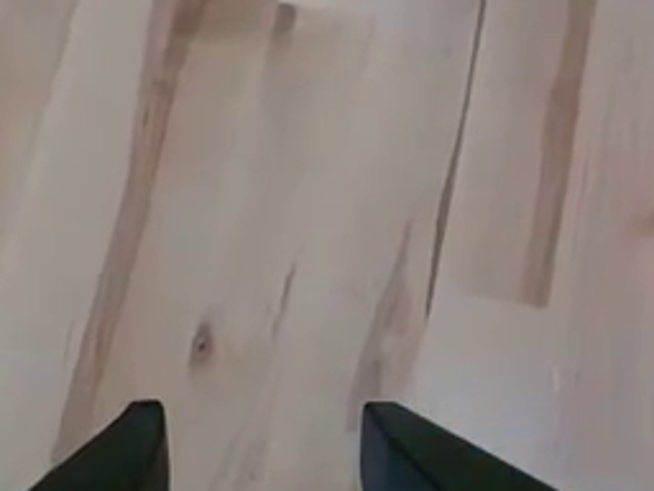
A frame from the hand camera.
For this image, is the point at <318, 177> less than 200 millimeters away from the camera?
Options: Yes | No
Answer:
No
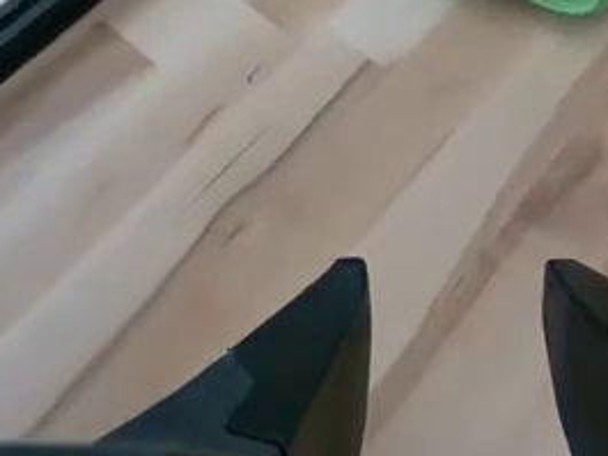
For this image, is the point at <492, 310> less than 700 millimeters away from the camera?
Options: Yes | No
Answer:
Yes
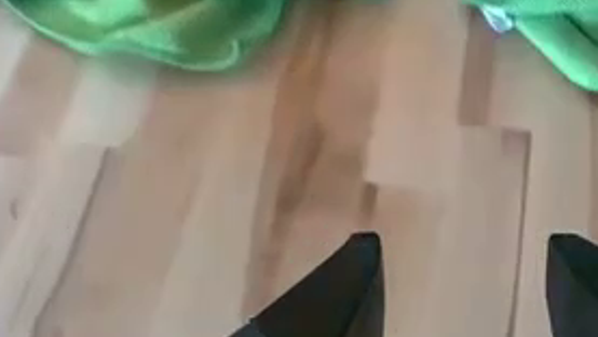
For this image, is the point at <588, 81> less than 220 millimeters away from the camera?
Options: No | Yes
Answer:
No
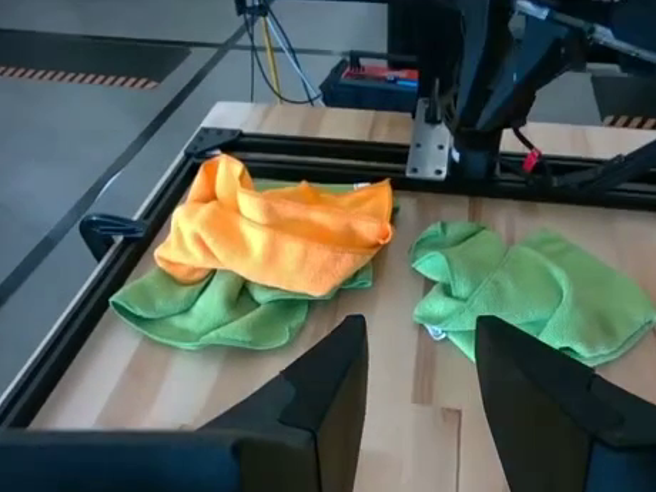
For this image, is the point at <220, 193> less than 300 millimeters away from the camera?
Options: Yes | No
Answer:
No
